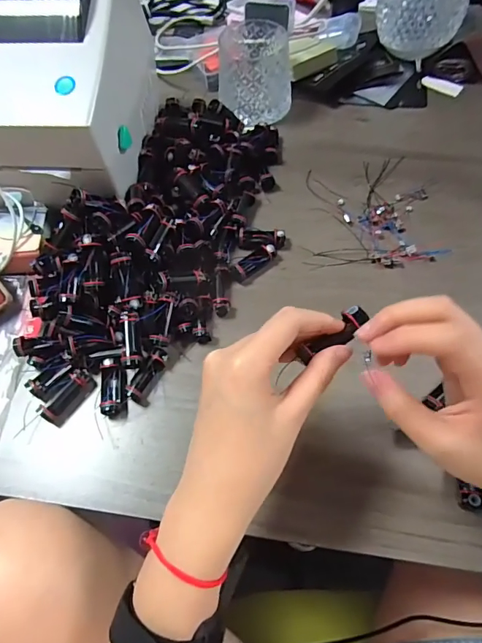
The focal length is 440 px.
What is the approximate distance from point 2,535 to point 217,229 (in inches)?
12.34

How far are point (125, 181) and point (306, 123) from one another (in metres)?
0.243

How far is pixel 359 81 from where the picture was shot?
556 mm

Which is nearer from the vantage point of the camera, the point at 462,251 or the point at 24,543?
the point at 24,543

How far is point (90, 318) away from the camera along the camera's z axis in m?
0.394

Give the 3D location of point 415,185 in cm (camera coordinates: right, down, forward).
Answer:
(18.9, -14.7, 47.3)

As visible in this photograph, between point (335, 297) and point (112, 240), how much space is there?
21.0 cm

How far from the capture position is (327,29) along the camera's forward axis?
56.8 cm

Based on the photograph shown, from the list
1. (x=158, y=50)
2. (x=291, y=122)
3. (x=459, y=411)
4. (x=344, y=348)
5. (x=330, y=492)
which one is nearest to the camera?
(x=459, y=411)

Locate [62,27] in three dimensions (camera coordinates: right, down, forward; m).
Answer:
(-0.155, -0.255, 0.379)

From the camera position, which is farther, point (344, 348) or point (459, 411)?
point (344, 348)

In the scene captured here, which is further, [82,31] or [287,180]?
[287,180]

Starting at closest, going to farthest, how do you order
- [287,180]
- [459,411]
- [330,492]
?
[459,411] < [330,492] < [287,180]

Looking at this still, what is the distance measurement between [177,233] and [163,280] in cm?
5.6

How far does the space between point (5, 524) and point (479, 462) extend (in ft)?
0.994

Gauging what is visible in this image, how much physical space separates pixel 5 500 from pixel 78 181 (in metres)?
0.279

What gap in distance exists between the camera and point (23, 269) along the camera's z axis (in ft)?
1.403

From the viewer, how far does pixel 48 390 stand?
1.245 feet

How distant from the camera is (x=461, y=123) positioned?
530 mm

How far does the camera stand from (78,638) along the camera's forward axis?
272 mm

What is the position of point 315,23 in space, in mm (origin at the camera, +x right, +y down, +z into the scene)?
(104, -420, 615)

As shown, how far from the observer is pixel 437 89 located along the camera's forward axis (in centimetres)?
54.7

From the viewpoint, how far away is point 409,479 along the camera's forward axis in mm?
334
